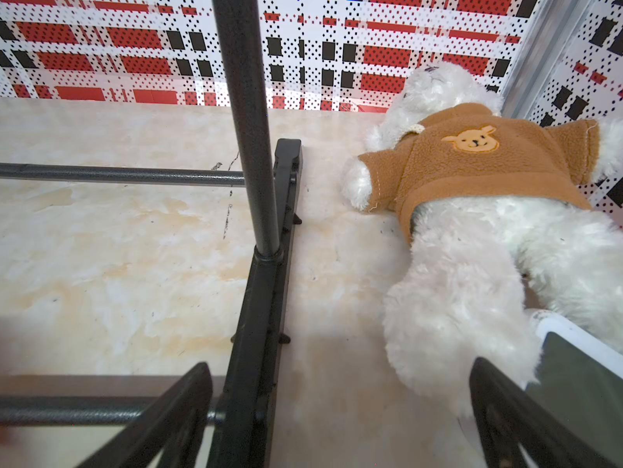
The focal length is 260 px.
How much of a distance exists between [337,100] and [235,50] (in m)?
0.356

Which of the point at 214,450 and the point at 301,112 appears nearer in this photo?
the point at 214,450

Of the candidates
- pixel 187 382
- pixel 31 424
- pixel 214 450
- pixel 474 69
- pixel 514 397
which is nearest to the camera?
pixel 514 397

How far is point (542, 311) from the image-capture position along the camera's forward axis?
5.14 inches

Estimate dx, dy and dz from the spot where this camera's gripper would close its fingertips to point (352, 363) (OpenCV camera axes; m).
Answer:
(0.017, 0.029, 0.074)

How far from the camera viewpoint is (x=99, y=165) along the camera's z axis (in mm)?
309

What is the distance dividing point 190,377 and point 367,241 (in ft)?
0.562

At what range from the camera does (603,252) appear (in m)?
0.134

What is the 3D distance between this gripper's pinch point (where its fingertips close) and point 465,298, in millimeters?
71

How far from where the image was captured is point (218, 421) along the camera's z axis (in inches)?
5.38

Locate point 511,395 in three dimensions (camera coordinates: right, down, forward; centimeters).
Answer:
(5.6, 4.2, 6.8)

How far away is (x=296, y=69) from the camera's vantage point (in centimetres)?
40.4

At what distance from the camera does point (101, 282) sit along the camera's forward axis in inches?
8.48

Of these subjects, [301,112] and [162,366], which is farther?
[301,112]

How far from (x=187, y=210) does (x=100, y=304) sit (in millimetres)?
96

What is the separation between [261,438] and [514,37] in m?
0.504

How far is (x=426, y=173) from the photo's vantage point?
7.40 inches

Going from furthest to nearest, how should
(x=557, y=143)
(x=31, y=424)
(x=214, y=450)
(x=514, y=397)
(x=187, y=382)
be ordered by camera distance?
1. (x=557, y=143)
2. (x=31, y=424)
3. (x=214, y=450)
4. (x=187, y=382)
5. (x=514, y=397)

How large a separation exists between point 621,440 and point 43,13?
0.668 metres

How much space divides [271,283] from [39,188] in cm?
27.0

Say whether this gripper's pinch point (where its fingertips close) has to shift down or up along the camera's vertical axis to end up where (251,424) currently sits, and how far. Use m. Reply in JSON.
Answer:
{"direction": "down", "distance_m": 0.038}

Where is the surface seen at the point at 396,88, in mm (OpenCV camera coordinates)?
(135, -213, 398)

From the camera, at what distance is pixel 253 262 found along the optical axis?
0.201m

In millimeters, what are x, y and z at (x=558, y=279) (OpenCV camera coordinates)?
(140, 24, 136)

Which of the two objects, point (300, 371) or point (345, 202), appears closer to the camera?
point (300, 371)

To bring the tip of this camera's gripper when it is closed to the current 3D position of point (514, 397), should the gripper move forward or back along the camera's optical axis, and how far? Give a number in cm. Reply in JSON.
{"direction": "back", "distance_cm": 2.8}

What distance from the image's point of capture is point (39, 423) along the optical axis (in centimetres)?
15.1
